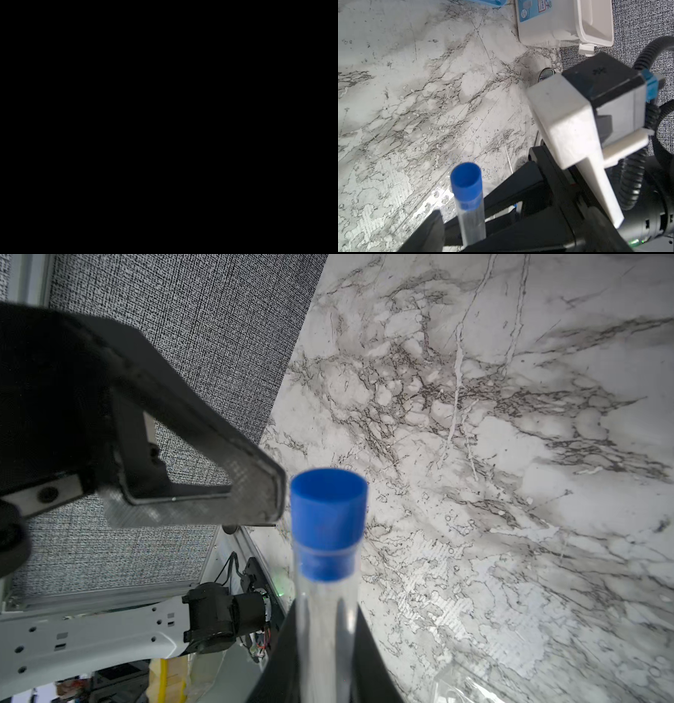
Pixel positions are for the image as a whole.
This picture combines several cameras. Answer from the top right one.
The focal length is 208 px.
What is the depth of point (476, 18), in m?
0.424
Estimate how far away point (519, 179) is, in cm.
14.6
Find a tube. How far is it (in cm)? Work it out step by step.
Location: (471, 214)
Endpoints: (456, 206), (483, 200)
Size in pixels = sqrt((483 - 456)^2 + (206 - 200)^2) = 28 px
Physical size: about 1.4 cm
Depth = focal length * physical size / size in pixels = 208 * 1.4 / 28 = 10.4 cm
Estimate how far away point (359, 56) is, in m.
0.273
